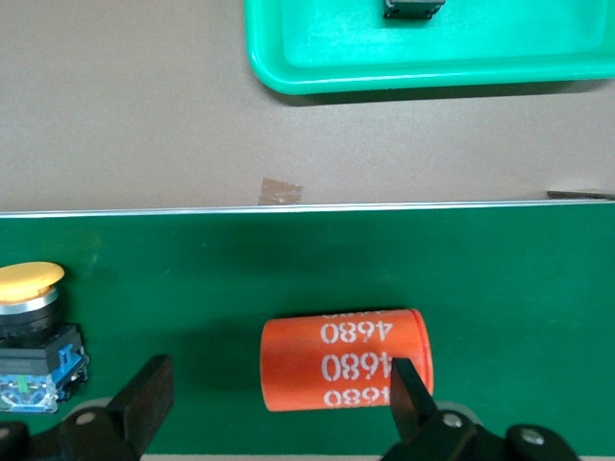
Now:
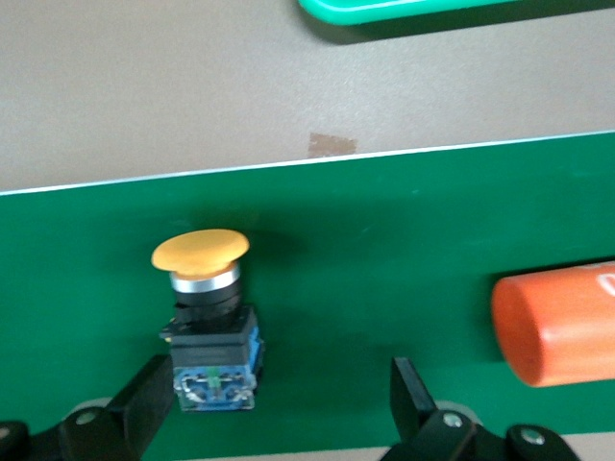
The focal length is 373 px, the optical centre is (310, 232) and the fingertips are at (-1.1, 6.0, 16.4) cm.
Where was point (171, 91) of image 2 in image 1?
[147, 134]
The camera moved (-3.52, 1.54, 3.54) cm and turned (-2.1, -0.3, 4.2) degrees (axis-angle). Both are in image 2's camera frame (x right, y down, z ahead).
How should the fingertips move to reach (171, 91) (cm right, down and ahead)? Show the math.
Match in image 1: (147, 134)
Lens distortion: small
Corrected for the turn = (147, 134) rotated by (2.1, 0.3, -4.2) degrees = (140, 132)
Shift in y = 132 - 91 = 41 px
Pixels from centre = 132 - 232 = -100 px
Depth = (focal length · move down - pixels from centre · move ahead) / shift = (373 · 1.54 - (-100) · 3.54) / 41 = (574.42 - (-354)) / 41 = 928.42 / 41 = 22.6 cm
Right of the camera = (x - centre x) · depth / focal length = (171 - 310) · 22.6 / 373 = -8.4 cm
Down from the camera = (y - centre y) · depth / focal length = (91 - 232) · 22.6 / 373 = -8.5 cm
From the fingertips = (right, down, depth) - fingertips = (-8.4, -8.5, 22.6) - (-1.1, 6.0, 16.4) = (-7.3, -14.5, 6.2) cm
Between the fingers? no
